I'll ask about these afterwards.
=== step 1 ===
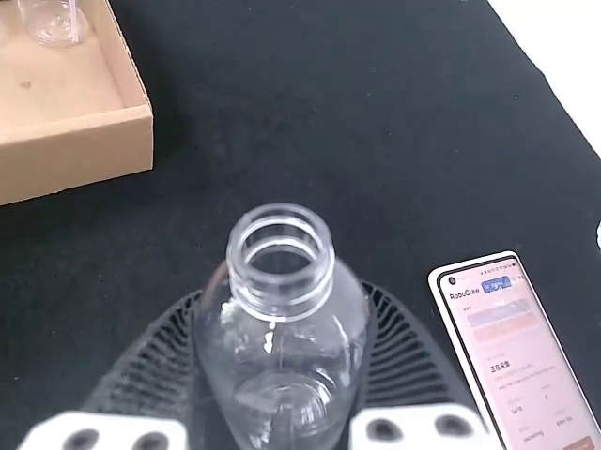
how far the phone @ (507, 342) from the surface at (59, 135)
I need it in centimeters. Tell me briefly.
It comes to 27.5 centimeters.
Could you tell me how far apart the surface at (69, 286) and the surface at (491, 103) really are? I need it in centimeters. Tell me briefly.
It's about 32.1 centimeters.
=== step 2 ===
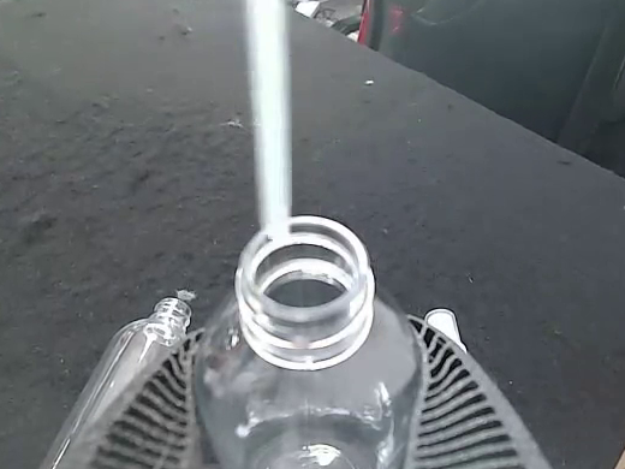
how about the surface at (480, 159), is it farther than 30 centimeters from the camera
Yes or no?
yes
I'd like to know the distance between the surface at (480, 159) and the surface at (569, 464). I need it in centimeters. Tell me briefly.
Close to 24.9 centimeters.
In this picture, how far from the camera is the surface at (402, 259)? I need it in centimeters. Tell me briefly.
Somewhere near 35.3 centimeters.
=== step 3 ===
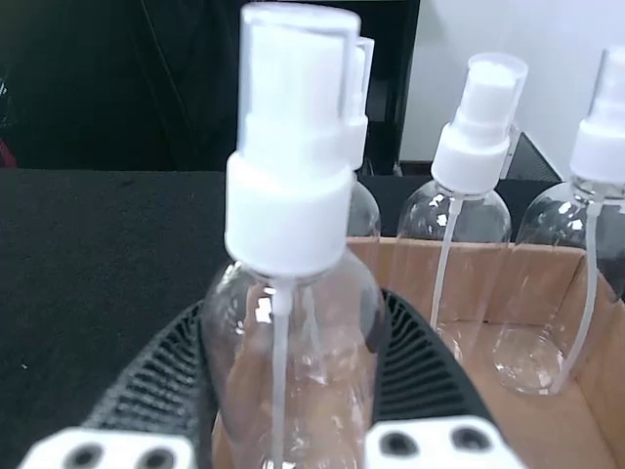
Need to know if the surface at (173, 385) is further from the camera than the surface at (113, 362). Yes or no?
no
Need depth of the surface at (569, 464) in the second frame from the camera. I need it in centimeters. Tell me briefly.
Maybe 26.3 centimeters.
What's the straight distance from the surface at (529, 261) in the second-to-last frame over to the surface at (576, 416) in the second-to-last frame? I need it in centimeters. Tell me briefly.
approx 11.1 centimeters
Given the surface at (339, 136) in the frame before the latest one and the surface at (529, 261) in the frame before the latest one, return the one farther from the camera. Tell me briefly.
I think the surface at (339, 136) in the frame before the latest one.
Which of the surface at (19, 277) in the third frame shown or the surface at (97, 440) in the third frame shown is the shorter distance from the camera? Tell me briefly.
That's the surface at (97, 440) in the third frame shown.
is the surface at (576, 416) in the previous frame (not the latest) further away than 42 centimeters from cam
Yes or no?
no
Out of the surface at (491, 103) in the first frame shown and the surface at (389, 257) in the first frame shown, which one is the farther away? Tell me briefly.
Looks like the surface at (491, 103) in the first frame shown.
